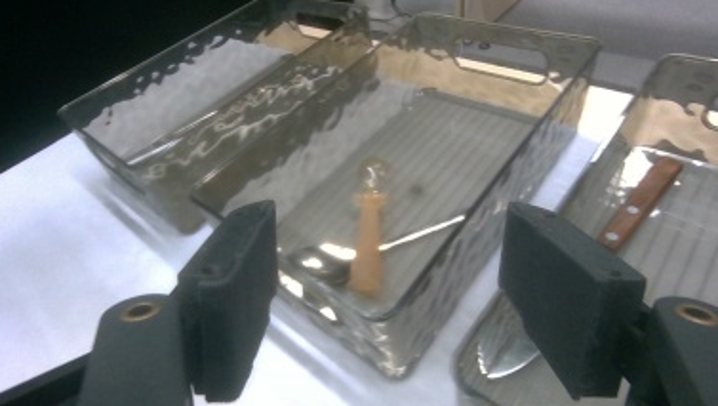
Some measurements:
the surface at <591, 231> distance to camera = 0.274 meters.
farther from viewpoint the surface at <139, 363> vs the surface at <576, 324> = The surface at <576, 324>.
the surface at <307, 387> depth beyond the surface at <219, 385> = 0.166 meters.
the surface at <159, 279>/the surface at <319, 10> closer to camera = The surface at <159, 279>.
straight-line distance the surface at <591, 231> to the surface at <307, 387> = 0.205 meters.
